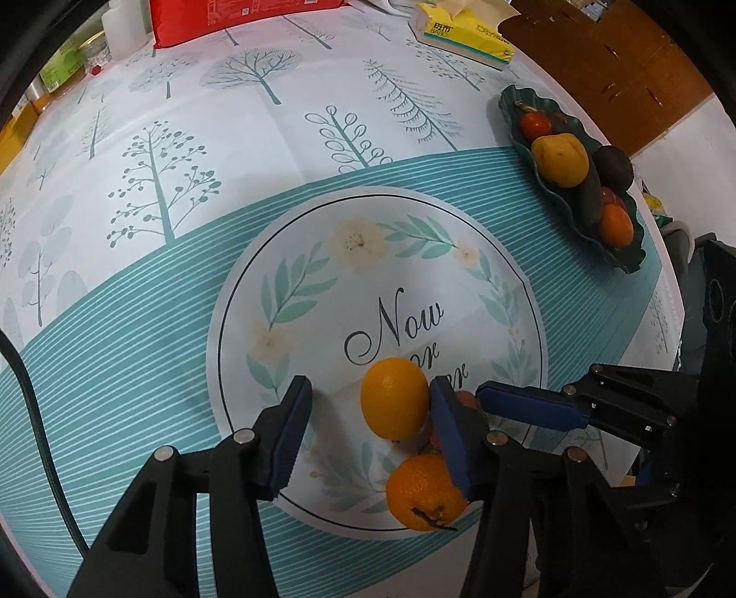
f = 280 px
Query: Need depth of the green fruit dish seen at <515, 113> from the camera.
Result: About 20.3 centimeters.
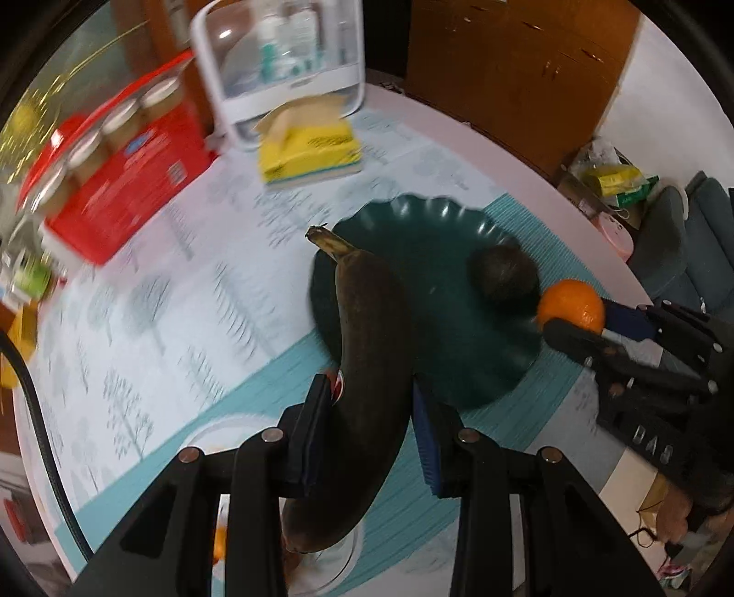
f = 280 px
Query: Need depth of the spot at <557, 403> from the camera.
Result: About 23.5 centimeters.
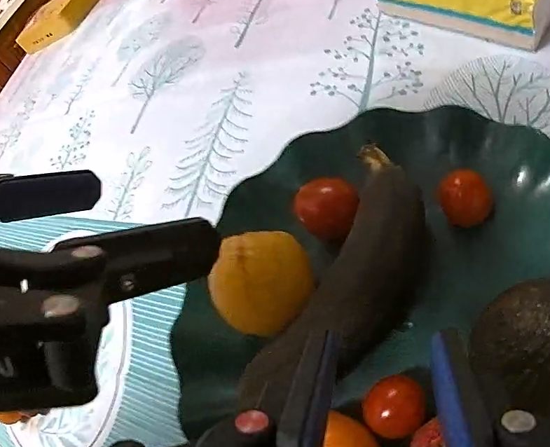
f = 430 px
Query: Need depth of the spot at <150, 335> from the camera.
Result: About 27.0 centimeters.
